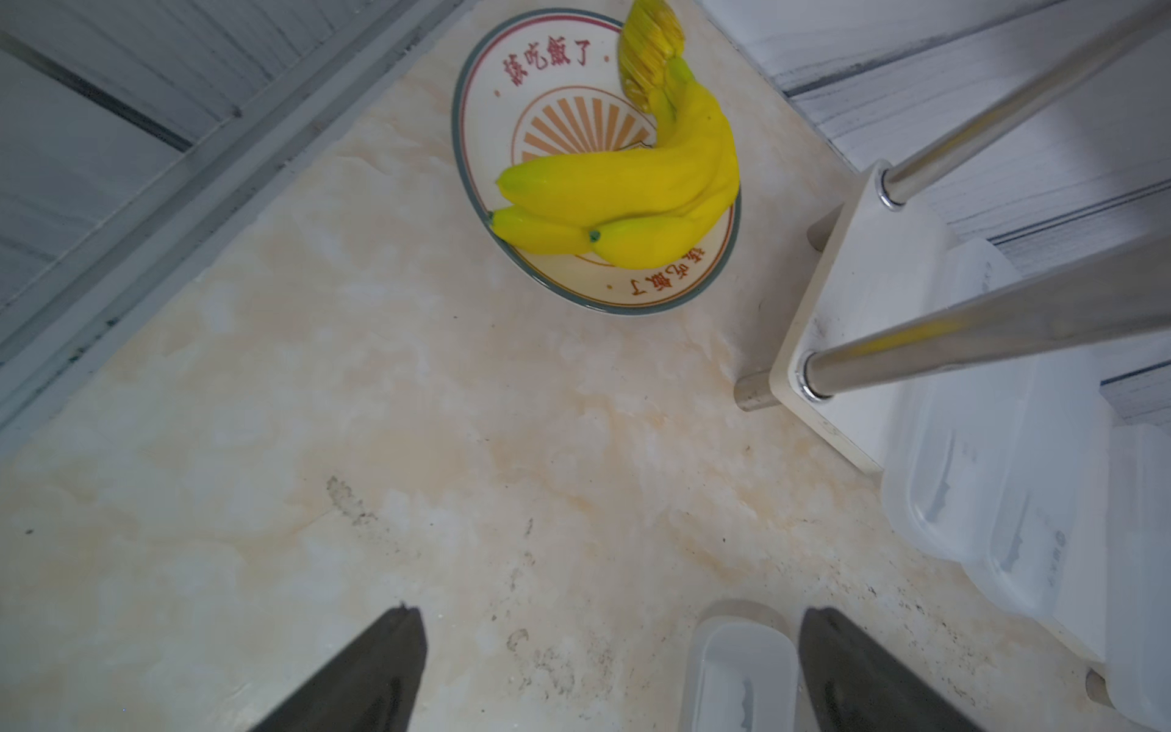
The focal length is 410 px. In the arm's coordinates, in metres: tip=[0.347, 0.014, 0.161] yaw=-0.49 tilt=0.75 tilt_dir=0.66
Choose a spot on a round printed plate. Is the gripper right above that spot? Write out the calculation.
Round printed plate: at (538, 102)
Spot straight below the gripper: (505, 536)
Error right in the picture ≈ 0.008 m
Error up in the picture ≈ 0.258 m
Picture right, in the arm's axes = (cos(yaw), sin(yaw)) = (cos(-0.49), sin(-0.49)) = (0.882, -0.471)
Picture up, in the arm's axes = (-sin(yaw), cos(yaw)) = (0.471, 0.882)
Move = error right × picture right + error up × picture up = 0.008 × (0.882, -0.471) + 0.258 × (0.471, 0.882) = (0.129, 0.224) m
Goal = tip + move = (0.347, 0.014) + (0.129, 0.224) = (0.476, 0.238) m
Length of the move = √(0.129² + 0.224²) = 0.258 m
Lined up (within 0.02 m)? 0.258 ≥ 0.02, so no
